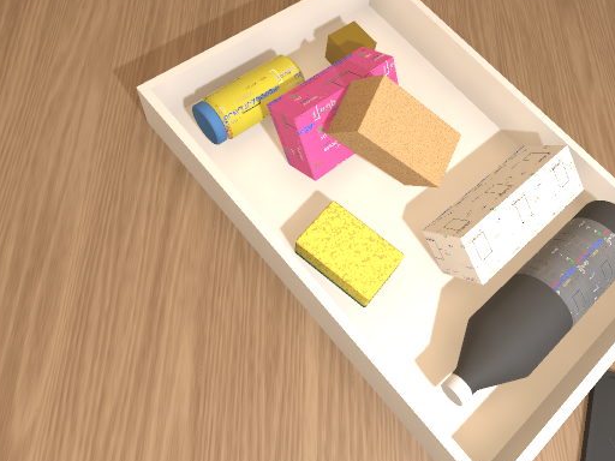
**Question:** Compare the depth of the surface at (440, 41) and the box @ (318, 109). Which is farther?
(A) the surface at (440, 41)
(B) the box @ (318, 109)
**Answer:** A

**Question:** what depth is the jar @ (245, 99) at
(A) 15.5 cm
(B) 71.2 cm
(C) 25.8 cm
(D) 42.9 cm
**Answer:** B

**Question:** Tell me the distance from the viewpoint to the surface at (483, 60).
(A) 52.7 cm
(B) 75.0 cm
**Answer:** B

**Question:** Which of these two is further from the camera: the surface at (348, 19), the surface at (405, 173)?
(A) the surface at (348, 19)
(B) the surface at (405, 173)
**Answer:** A

